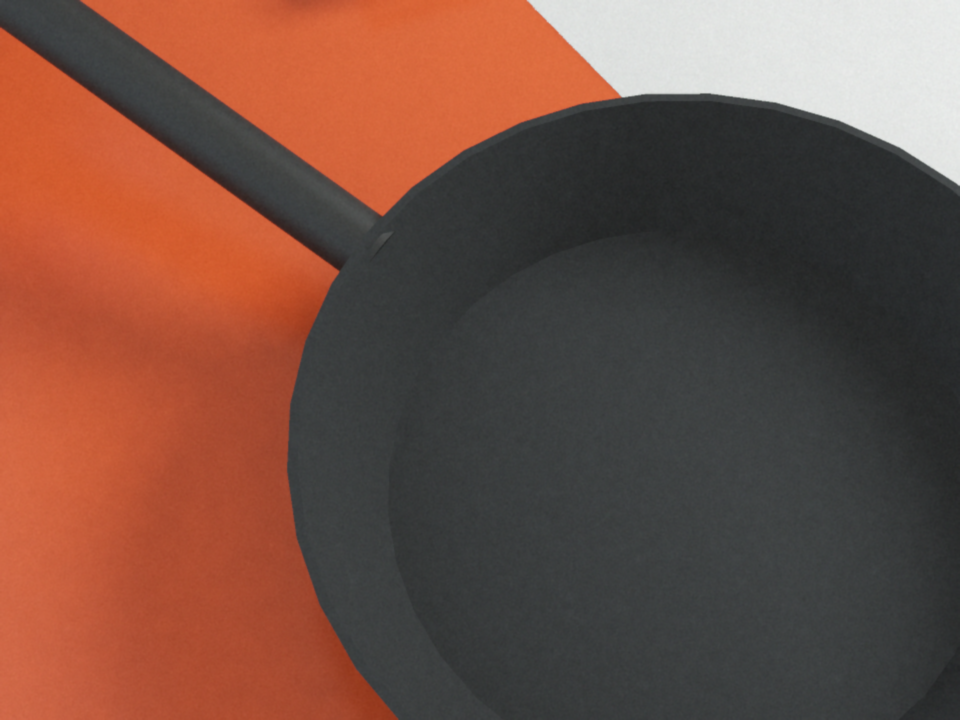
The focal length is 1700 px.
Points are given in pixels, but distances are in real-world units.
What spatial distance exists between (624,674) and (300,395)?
126 mm

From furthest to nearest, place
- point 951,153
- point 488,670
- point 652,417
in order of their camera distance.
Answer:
point 951,153 > point 652,417 > point 488,670

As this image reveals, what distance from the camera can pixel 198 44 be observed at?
61.0 cm

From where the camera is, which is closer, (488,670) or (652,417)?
(488,670)

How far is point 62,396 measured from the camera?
54.7 cm

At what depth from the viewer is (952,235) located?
1.746 ft

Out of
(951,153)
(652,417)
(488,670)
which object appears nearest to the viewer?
(488,670)

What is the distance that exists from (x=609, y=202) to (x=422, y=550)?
13.3 centimetres

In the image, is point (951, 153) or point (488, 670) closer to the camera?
point (488, 670)

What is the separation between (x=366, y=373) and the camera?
1.720 ft

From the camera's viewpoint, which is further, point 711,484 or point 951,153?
point 951,153

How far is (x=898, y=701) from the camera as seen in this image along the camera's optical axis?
1.631ft

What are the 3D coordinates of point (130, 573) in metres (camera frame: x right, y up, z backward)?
(-0.107, -0.065, -0.520)

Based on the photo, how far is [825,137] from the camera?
1.776 feet

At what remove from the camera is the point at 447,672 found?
0.50 m

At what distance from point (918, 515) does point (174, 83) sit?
0.27 metres

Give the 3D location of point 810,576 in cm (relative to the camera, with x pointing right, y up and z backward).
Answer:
(10.0, -6.6, -51.4)

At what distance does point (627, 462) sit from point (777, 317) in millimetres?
72

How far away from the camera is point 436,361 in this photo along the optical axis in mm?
547

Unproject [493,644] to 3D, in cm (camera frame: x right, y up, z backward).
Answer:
(0.4, -8.5, -50.5)

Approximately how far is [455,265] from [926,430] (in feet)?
0.52

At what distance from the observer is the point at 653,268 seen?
0.56 m

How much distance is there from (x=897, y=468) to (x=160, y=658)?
234mm
